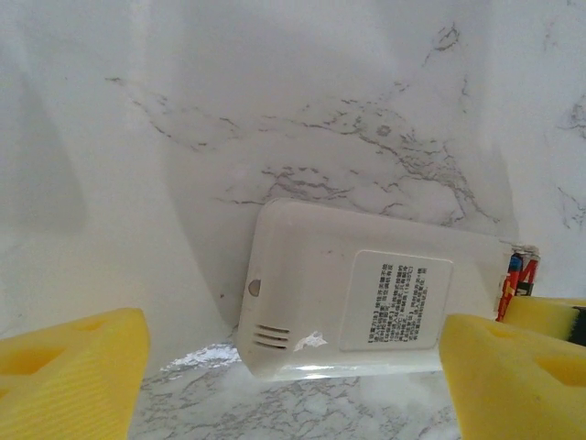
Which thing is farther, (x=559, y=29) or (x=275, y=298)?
(x=559, y=29)

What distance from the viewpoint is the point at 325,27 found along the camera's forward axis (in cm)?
11.3

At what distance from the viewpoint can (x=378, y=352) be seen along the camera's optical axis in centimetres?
11.5

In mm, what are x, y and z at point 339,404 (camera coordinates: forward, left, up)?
(133, -18, -70)

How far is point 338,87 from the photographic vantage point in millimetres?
117

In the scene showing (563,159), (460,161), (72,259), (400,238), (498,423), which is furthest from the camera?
(563,159)

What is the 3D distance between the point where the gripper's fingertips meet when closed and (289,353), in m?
0.011

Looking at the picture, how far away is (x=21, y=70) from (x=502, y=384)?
0.412 ft

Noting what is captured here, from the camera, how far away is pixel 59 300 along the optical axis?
93mm

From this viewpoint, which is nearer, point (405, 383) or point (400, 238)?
point (400, 238)

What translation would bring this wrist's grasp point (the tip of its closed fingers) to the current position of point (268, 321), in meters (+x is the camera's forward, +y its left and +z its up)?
(0.004, 0.007, 0.001)

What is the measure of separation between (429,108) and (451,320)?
3.14 inches

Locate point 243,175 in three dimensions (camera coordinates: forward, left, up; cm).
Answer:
(10.8, 1.5, 1.3)

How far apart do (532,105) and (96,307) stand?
0.602 feet

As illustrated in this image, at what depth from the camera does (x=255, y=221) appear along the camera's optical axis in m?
0.111

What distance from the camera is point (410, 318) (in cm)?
11.8

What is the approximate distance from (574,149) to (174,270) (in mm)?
188

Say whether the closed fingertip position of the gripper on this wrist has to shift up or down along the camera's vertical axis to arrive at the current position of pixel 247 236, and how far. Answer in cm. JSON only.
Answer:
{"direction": "up", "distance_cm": 2.4}

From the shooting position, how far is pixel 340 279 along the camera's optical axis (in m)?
0.105

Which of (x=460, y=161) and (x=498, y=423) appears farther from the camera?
(x=460, y=161)

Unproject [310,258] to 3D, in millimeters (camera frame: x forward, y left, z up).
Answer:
(101, -5, -11)

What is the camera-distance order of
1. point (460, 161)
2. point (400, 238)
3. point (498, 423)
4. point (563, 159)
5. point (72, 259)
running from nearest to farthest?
point (498, 423) → point (72, 259) → point (400, 238) → point (460, 161) → point (563, 159)

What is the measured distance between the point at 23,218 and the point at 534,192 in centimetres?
19.3

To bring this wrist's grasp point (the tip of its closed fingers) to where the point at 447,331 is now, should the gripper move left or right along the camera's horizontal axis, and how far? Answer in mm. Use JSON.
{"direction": "right", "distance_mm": 39}

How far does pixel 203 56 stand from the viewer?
0.327 ft

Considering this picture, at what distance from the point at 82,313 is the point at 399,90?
4.82 inches

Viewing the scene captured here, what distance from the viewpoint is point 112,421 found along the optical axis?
7.9 cm
